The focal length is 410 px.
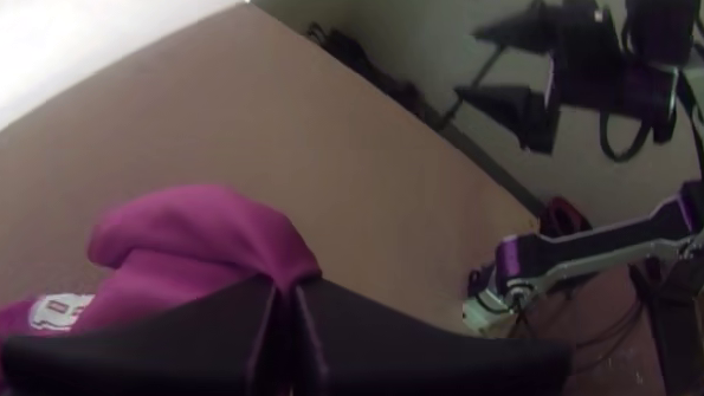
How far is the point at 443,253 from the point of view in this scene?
0.61 metres

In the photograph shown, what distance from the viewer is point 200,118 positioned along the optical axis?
21.88 inches

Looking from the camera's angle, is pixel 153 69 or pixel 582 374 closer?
pixel 153 69

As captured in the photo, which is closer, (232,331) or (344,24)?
(232,331)

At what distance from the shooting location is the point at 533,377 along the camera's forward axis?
0.04 m

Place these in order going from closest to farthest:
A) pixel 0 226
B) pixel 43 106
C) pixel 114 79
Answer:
pixel 0 226
pixel 43 106
pixel 114 79

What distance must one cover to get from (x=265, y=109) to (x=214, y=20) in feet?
0.80

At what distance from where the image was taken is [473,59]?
181.4cm

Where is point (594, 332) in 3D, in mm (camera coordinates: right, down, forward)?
(611, 333, 842)

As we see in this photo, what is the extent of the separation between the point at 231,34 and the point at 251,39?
3.9cm

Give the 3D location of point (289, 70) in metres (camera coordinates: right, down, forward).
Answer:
(-0.107, -0.226, 0.692)

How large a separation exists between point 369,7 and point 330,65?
134.6 cm

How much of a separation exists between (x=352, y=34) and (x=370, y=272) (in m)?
1.77

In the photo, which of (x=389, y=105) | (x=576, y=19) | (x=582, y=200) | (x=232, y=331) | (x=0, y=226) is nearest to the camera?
(x=232, y=331)

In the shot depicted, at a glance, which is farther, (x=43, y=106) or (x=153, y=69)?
(x=153, y=69)

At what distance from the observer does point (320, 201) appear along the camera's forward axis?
1.858ft

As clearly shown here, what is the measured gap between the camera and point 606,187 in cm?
179.4

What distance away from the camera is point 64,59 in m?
0.65

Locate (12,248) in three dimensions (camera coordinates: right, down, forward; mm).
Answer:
(-378, 66, 342)

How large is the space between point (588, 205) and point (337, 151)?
1.81 m

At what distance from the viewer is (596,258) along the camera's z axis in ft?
1.41

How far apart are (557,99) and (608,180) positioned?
6.026ft

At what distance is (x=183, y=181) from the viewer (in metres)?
0.49
